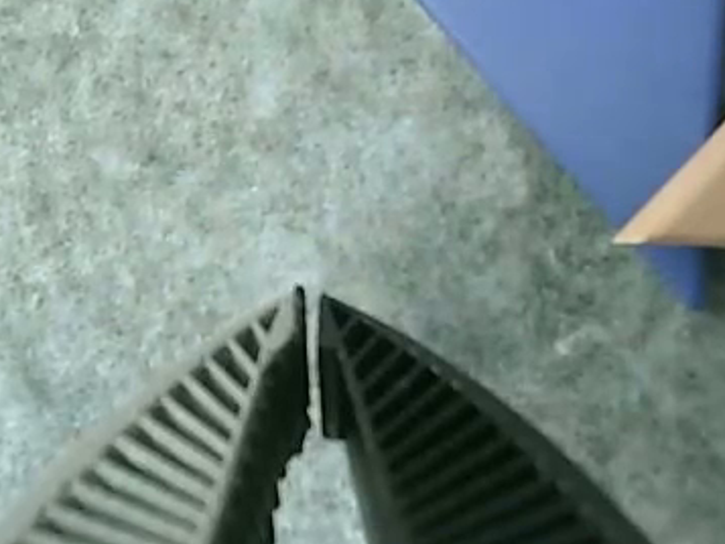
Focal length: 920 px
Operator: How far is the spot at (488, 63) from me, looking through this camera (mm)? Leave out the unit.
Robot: 130
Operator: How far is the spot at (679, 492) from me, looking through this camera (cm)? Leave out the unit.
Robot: 12.9
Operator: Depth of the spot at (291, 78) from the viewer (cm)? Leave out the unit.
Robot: 14.2
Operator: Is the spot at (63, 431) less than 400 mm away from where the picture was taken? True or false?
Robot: true
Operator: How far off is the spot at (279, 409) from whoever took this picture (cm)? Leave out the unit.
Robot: 11.1
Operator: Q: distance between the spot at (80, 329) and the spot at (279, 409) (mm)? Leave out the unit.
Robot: 54
